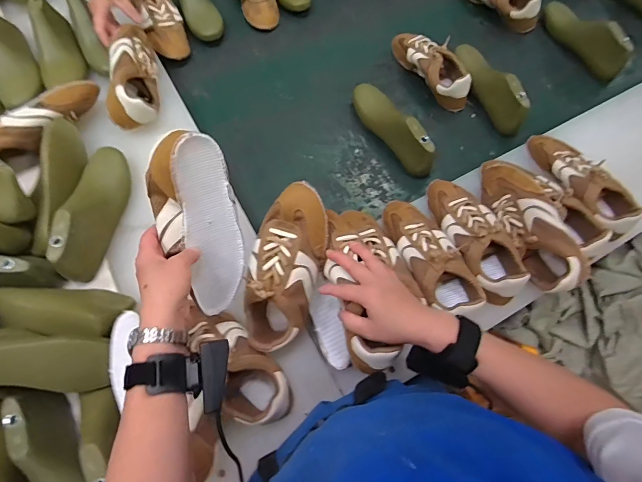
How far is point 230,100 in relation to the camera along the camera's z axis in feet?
2.588

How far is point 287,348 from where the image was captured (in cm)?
57.3

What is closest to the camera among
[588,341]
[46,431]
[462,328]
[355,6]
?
[462,328]

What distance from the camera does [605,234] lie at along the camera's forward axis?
1.946 feet

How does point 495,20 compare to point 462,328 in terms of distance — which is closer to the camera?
point 462,328

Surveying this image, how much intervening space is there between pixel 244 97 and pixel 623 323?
0.848 metres

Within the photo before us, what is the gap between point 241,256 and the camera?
49.4 cm

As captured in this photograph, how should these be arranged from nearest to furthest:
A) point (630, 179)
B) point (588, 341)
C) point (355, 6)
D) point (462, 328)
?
point (462, 328) → point (588, 341) → point (355, 6) → point (630, 179)

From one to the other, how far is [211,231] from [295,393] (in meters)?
0.265

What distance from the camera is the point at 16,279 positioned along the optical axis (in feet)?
1.826

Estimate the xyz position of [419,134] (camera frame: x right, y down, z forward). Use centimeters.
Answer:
(17.7, -19.2, 68.8)

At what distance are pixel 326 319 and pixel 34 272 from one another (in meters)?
0.440

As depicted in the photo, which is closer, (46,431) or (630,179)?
(46,431)

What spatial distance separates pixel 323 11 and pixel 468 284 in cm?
70.7

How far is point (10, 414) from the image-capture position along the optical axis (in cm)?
46.6

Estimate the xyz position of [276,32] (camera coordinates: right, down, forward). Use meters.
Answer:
(-0.102, -0.474, 0.871)

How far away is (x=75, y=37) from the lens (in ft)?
2.527

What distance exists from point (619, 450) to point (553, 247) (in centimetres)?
35.3

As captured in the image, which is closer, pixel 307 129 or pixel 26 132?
pixel 26 132

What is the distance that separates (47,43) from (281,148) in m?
0.484

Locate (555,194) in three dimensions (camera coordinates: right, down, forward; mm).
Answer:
(385, -76, 627)

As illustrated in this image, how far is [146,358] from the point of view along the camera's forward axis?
356 mm

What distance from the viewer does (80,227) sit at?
1.859ft
